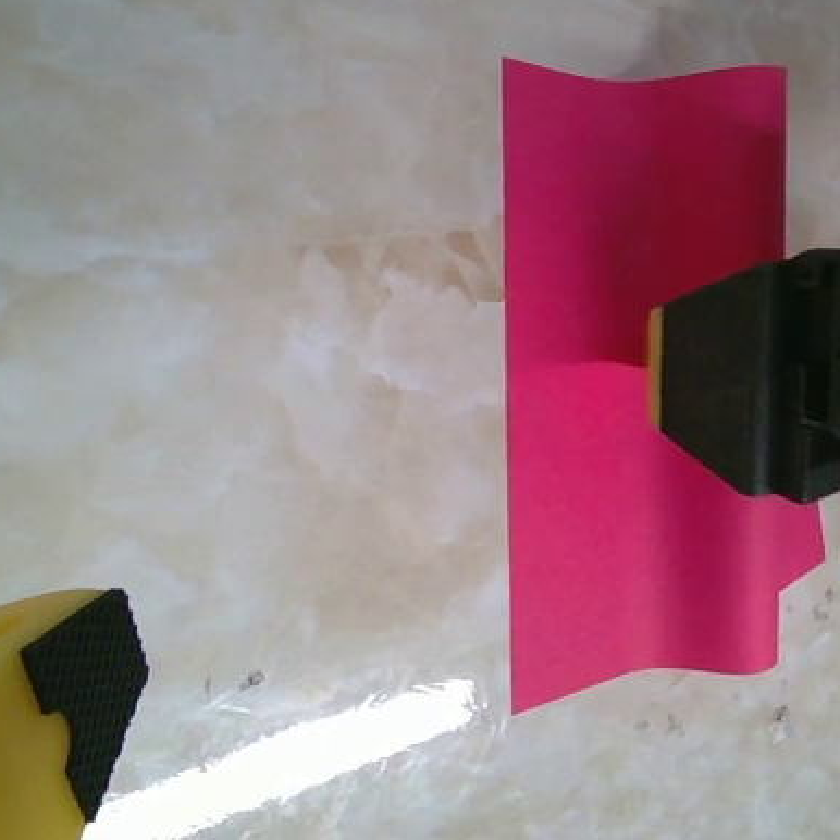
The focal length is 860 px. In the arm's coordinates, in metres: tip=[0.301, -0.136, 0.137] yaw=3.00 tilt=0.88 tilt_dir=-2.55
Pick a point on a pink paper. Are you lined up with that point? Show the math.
Pink paper: pixel (643, 188)
Spot straight below the gripper: (173, 520)
Gap right in the image ≈ 0.146 m
Gap up in the image ≈ 0.099 m
Image right, in the arm's axes = (cos(yaw), sin(yaw)) = (cos(3.00), sin(3.00)) = (-0.990, 0.141)
Image up, in the arm's axes = (-sin(yaw), cos(yaw)) = (-0.141, -0.990)
Move = gap right · image right + gap up · image up = 0.146 · (-0.990, 0.141) + 0.099 · (-0.141, -0.990) = (-0.158, -0.077) m
Target = tip + move = (0.301, -0.136) + (-0.158, -0.077) = (0.143, -0.213) m
Distance to move = √((-0.158)² + (-0.077)²) = 0.176 m
Lined up (within 0.02 m)? 0.176 ≥ 0.02, so no
